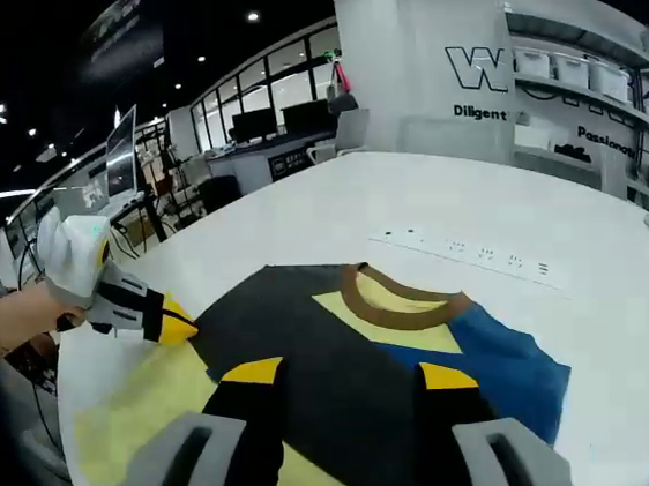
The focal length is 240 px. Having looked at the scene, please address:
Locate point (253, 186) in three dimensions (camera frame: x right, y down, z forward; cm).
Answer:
(-68.5, -54.3, 222.4)

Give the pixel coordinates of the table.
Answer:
[609,311]

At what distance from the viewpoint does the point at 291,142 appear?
6.887 feet

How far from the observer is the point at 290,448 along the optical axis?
0.121 m

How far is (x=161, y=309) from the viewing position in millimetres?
215

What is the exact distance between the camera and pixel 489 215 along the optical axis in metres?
0.351

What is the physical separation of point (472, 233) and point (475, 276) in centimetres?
10.3

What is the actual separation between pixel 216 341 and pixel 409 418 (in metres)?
0.192

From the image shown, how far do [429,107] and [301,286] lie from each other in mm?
2430

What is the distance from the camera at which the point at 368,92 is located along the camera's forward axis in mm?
2096

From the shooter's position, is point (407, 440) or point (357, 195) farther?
point (357, 195)

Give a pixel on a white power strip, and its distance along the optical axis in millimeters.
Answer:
(470,252), 276 millimeters

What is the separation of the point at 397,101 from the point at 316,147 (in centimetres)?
93.2

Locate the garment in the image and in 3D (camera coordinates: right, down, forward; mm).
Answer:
[332, 356], at (5, 93, 185)

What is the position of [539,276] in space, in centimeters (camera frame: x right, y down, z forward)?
(25.6, 3.8, 20.4)

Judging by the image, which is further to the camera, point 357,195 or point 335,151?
point 335,151

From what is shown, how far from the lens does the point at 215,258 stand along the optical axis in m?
0.385

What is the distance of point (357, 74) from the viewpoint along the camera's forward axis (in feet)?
6.718

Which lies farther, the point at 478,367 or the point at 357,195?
the point at 357,195

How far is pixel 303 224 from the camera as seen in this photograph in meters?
0.433
